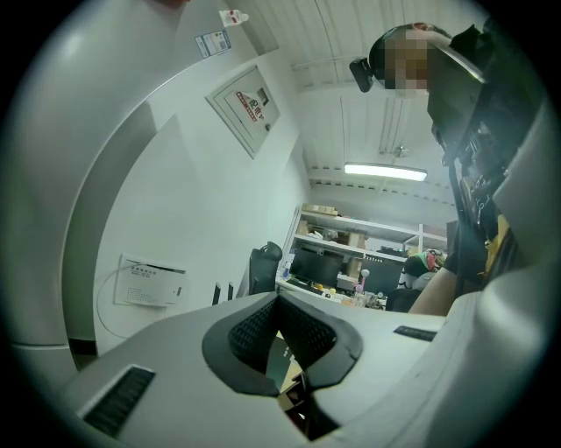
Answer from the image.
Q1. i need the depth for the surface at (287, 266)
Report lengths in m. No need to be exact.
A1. Roughly 1.8 metres.

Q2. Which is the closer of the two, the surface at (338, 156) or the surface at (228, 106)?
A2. The surface at (228, 106).

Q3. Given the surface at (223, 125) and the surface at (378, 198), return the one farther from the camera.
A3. The surface at (378, 198).

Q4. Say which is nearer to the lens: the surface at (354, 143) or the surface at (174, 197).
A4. The surface at (174, 197).

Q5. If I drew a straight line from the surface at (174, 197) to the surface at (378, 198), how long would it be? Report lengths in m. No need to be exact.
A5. Roughly 3.2 metres.

